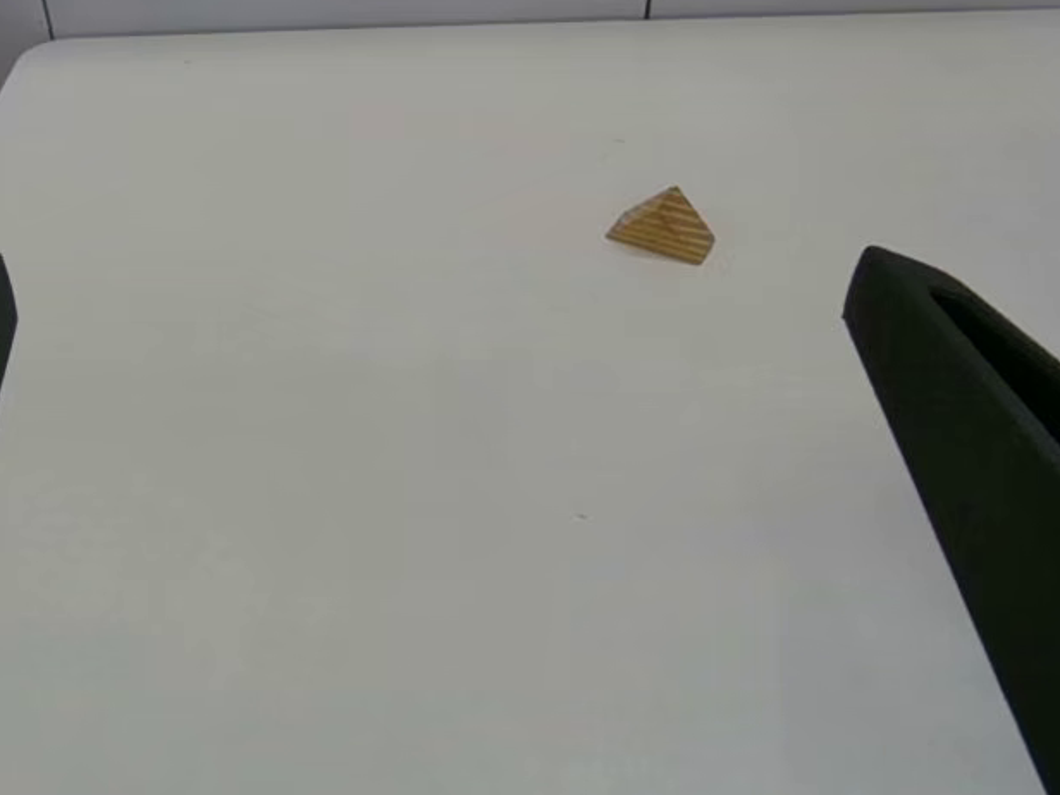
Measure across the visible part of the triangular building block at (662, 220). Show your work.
Physical span ≈ 4.4 cm
Edges: (625, 210), (713, 234)
Span in pixels = √((713 − 625)² + (234 − 210)²) = 91 px
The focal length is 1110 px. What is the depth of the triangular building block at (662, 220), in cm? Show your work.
Distance from the camera = focal length × physical span ÷ span in pixels = 1110 × 4.4 ÷ 91 = 53.7 cm
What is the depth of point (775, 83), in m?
0.659
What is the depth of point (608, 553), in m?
0.401
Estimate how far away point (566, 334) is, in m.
0.492
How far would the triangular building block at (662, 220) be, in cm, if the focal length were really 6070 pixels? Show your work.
Distance from the camera = focal length × physical span ÷ span in pixels = 6070 × 4.4 ÷ 91 = 293.5 cm
